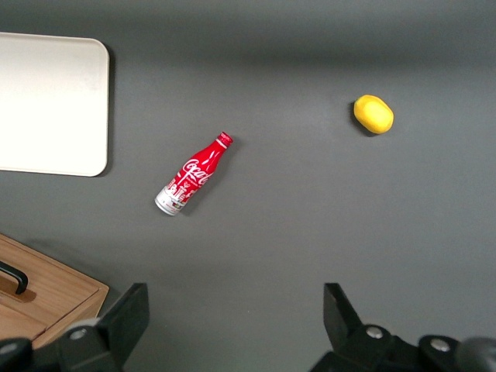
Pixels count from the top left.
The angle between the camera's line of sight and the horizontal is 84 deg.
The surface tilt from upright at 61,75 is 90 deg.
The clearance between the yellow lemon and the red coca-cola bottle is 23.7 cm.
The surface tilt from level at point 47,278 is 88 deg.
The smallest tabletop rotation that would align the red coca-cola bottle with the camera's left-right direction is 47 deg.
